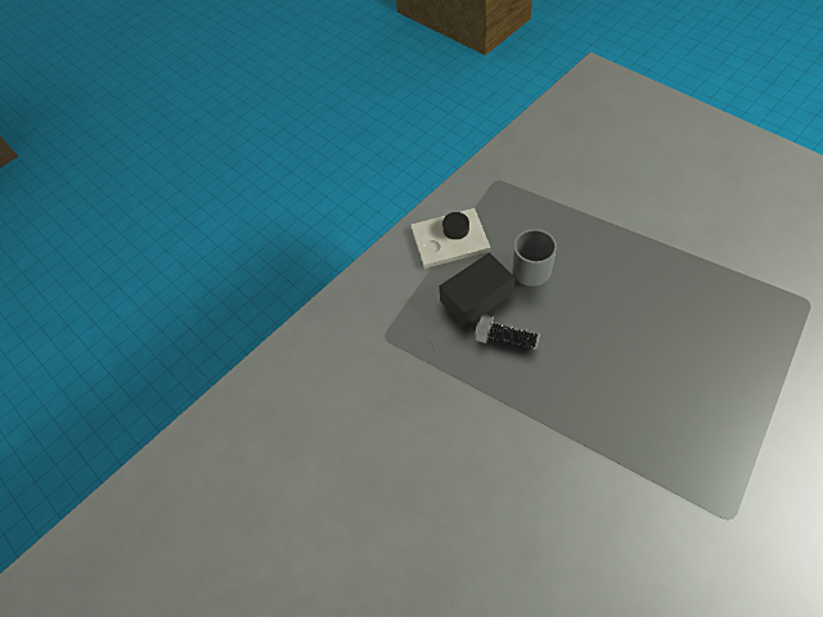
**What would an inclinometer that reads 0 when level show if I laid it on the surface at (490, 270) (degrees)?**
0 deg

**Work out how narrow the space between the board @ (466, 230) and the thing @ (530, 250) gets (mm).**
34 mm

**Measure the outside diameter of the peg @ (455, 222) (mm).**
33 mm

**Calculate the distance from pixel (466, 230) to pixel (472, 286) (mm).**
93 mm

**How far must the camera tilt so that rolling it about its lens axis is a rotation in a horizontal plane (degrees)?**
31 deg

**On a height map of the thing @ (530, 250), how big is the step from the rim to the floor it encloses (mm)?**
46 mm

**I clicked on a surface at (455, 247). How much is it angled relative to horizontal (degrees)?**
0 deg

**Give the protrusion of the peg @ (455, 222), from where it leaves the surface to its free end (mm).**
14 mm

